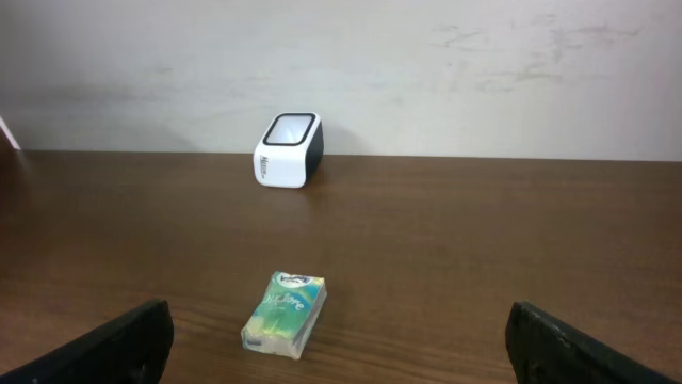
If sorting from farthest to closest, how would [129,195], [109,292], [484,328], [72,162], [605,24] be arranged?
[72,162], [129,195], [605,24], [109,292], [484,328]

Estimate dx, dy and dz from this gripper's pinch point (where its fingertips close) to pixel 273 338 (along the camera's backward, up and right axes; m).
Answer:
(-0.181, -0.084, -0.051)

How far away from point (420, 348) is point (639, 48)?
0.498m

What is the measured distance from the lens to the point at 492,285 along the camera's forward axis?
0.335 meters

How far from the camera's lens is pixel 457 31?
0.510 m

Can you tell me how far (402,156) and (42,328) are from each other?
539 mm

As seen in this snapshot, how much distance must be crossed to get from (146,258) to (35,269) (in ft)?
0.460

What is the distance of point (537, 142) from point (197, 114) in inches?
25.03

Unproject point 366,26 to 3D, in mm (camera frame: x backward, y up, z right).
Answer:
(-542, 259, 44)

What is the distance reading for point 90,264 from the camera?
1.401 feet

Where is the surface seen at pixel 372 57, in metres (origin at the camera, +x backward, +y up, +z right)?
(-0.562, 0.217, 0.056)

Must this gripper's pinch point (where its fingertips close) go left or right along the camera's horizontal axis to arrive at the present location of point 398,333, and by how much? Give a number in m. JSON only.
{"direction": "right", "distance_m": 0.052}

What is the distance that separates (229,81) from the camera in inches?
25.73

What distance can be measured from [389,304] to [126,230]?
39.0 cm

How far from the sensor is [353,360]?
0.910 feet

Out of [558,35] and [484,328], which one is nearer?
[484,328]

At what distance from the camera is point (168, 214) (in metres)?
0.519

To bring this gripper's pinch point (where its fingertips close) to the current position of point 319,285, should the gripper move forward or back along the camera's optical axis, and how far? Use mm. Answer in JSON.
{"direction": "forward", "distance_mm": 222}

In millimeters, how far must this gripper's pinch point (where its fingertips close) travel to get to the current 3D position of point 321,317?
239

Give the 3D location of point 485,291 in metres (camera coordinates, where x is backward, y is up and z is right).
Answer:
(-0.329, -0.096, 0.141)

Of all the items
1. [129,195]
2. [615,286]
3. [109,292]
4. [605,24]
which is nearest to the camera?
[615,286]

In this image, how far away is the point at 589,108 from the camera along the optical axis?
51.3cm

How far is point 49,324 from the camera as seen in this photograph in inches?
13.44

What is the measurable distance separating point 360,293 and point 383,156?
0.343m

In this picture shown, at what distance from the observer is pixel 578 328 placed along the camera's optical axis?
28.4 cm

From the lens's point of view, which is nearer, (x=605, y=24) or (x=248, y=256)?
(x=248, y=256)

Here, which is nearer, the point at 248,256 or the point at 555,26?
the point at 248,256
